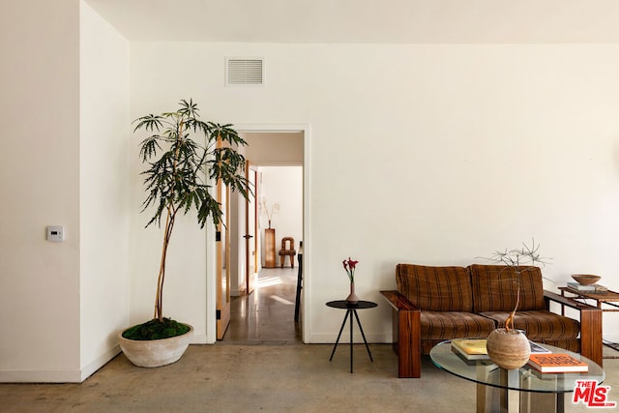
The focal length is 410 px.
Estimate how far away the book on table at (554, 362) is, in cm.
219.5
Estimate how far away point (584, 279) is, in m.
3.762
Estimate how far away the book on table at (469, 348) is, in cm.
245.0
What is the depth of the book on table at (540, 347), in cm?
240.8
